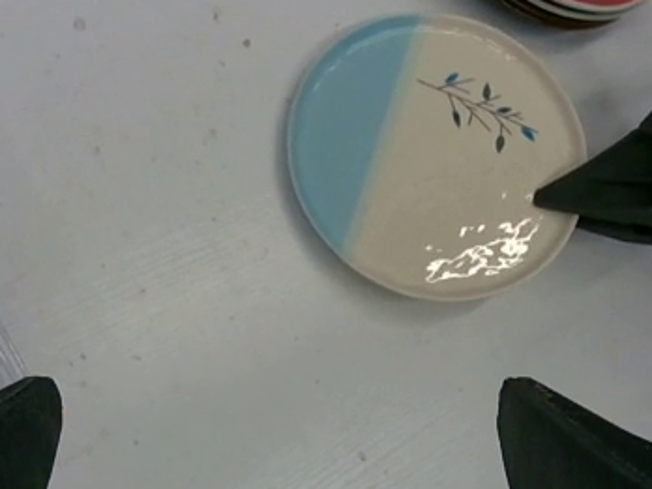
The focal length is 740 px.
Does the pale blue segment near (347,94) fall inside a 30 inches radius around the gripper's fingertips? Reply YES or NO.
YES
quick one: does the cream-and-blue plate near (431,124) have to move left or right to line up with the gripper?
left
